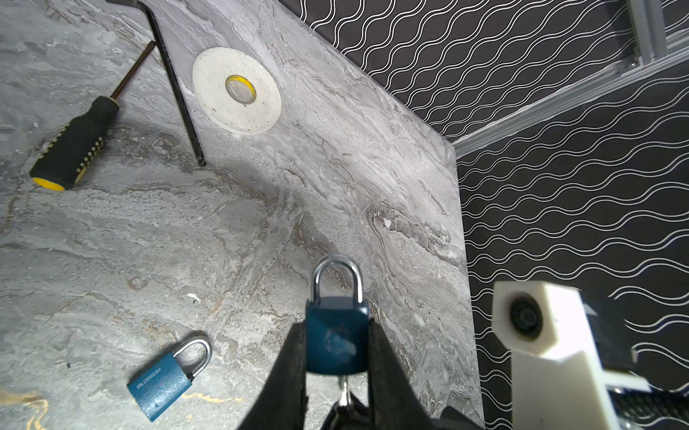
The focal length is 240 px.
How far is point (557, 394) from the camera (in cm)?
11.0
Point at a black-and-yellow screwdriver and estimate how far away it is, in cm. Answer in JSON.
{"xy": [58, 169], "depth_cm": 19.6}
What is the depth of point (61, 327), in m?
0.19
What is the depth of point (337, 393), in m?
0.08
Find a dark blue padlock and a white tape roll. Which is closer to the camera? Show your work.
Dark blue padlock: pixel (338, 317), depth ≈ 8.8 cm
White tape roll: pixel (219, 63), depth ≈ 32.4 cm
Compare the depths: 8.8 < 32.4
Closer to the camera: dark blue padlock
